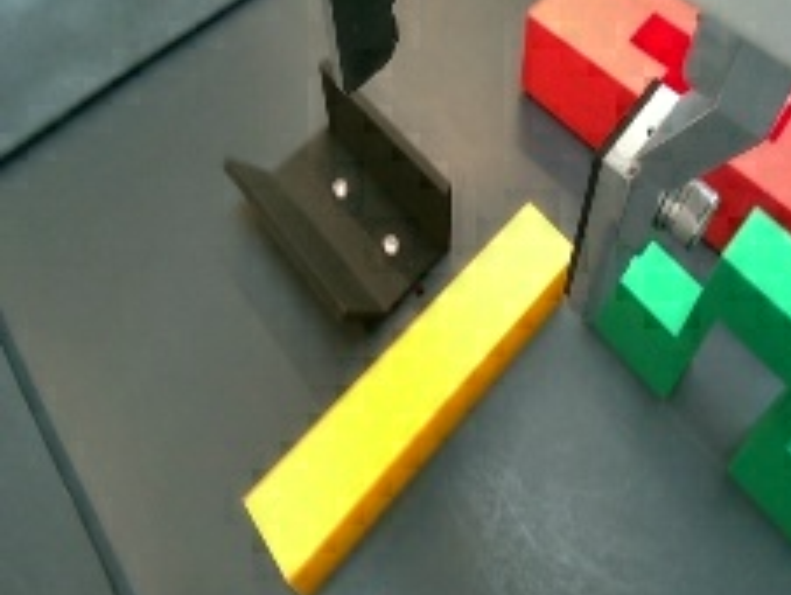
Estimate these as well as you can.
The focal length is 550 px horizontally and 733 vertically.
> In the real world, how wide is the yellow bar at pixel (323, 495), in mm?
51 mm
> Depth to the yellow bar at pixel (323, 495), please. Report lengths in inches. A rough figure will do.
10 in, roughly.
